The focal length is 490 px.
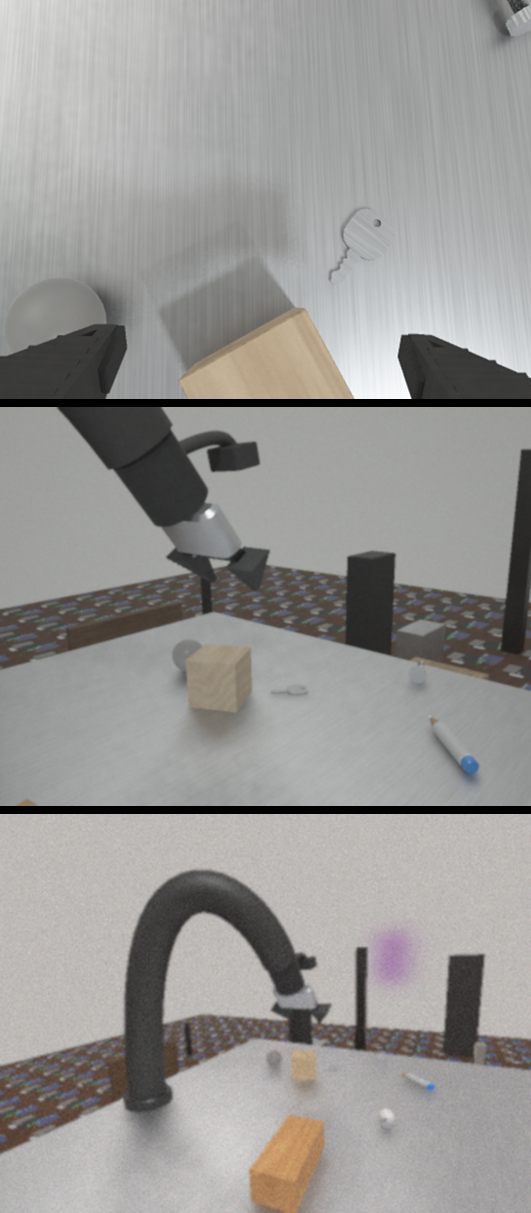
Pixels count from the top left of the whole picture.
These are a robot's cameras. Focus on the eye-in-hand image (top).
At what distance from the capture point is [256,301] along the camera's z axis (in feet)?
0.755

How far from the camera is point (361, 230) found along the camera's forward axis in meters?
0.235

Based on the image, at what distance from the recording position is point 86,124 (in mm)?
247

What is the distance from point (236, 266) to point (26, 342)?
3.68 inches

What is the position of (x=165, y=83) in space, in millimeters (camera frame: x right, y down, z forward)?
(-51, -59, 252)

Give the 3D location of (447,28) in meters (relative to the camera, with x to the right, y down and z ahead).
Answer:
(0.097, -0.091, 0.261)

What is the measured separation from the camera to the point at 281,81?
0.253m

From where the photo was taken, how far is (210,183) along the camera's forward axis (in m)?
0.242

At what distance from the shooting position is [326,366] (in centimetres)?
17.4

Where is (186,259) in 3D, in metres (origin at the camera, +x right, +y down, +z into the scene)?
(-0.038, 0.029, 0.234)

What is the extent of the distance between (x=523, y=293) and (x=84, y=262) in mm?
211

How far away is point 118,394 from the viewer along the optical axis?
22.1cm

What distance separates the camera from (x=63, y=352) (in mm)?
95

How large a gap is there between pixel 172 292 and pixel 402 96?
15.2 cm

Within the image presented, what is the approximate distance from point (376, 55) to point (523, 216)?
11.0 cm

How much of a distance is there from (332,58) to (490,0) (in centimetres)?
9.3

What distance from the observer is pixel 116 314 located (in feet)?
0.748

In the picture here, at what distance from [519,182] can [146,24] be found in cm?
20.7
